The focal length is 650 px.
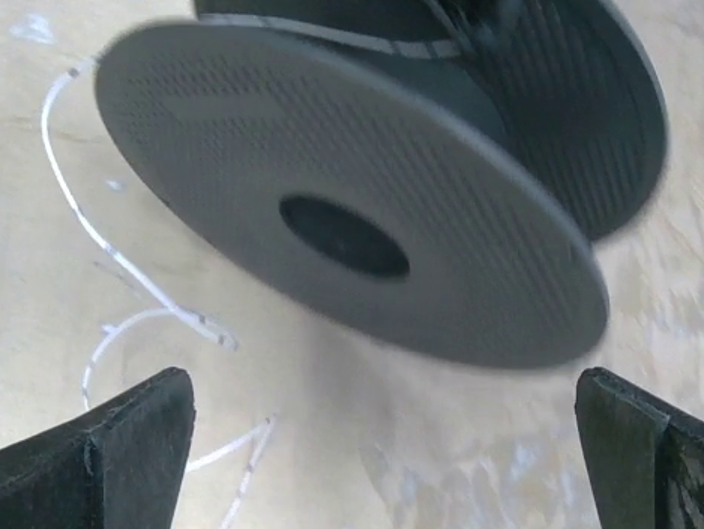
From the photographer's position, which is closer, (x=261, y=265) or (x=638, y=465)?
(x=638, y=465)

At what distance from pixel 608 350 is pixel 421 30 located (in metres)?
0.266

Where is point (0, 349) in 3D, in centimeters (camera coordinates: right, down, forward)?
(-16.0, 3.9, 30.4)

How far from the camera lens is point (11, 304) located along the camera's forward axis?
309mm

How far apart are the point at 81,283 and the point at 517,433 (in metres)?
0.246

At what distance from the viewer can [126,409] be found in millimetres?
115

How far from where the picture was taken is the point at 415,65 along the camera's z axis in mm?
208

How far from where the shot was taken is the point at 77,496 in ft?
0.309

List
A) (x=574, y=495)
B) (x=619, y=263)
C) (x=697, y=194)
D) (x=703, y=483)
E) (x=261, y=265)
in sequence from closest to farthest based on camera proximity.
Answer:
(x=703, y=483), (x=261, y=265), (x=574, y=495), (x=619, y=263), (x=697, y=194)

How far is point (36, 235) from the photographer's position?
31.9 cm

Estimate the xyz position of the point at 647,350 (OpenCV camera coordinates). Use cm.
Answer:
(19.0, 5.5, 40.4)

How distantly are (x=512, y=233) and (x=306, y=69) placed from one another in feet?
0.219

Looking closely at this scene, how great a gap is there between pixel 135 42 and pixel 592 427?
15.8 cm

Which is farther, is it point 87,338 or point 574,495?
point 574,495

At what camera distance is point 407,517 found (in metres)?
0.339

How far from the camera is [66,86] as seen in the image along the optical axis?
337 millimetres

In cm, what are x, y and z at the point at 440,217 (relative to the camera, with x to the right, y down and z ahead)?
(2.5, -1.3, 18.2)

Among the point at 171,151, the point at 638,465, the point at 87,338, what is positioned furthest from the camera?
the point at 87,338

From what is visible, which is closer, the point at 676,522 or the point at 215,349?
the point at 676,522

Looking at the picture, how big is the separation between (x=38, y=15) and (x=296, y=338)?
20.5cm

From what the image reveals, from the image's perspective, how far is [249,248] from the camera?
0.276m

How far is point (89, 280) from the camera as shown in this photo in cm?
32.1

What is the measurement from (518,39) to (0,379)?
0.861ft
